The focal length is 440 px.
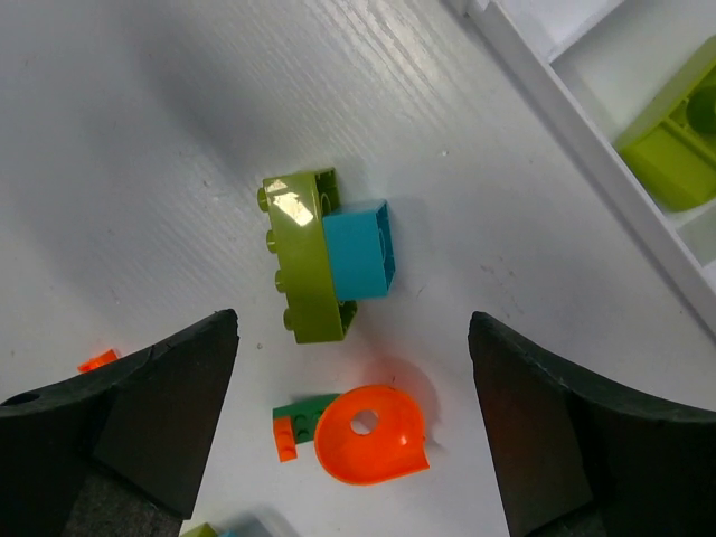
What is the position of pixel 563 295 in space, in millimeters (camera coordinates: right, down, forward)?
(80, 12, 179)

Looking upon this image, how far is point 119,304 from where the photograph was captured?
21.5cm

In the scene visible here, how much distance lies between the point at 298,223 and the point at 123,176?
9.7cm

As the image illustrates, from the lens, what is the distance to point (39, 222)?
8.23 inches

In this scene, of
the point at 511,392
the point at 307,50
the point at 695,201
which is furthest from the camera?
the point at 307,50

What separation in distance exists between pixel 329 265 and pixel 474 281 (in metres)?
0.064

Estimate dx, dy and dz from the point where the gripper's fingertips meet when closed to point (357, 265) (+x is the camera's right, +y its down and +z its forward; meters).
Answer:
(0.002, -0.019, 0.008)

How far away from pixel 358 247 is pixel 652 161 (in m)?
0.100

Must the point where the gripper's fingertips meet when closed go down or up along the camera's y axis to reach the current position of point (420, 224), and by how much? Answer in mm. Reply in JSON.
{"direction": "up", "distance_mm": 36}

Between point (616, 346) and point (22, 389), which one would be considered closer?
point (616, 346)

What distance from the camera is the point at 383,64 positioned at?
0.544 ft

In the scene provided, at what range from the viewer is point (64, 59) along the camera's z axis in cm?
18.5

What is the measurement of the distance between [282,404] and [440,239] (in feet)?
0.366

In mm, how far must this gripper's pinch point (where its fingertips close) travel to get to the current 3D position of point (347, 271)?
19

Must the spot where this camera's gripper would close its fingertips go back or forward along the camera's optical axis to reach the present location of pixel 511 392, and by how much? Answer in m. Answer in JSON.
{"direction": "back", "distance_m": 0.045}

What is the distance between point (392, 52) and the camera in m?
0.164

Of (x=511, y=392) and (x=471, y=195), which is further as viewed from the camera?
(x=471, y=195)

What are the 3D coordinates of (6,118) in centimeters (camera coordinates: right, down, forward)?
(-16.3, -6.7, 19.7)

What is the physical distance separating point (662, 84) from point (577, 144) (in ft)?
0.115

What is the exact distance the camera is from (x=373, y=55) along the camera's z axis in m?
0.166

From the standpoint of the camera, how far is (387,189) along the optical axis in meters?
0.179

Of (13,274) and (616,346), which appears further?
(13,274)

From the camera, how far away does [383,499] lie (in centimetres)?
22.2

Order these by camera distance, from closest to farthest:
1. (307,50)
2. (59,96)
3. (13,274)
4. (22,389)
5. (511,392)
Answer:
(511,392) → (307,50) → (59,96) → (13,274) → (22,389)

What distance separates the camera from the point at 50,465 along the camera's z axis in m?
0.063

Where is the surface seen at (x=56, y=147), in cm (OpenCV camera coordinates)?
(-14.1, -5.4, 19.7)

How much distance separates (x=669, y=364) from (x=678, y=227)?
59 mm
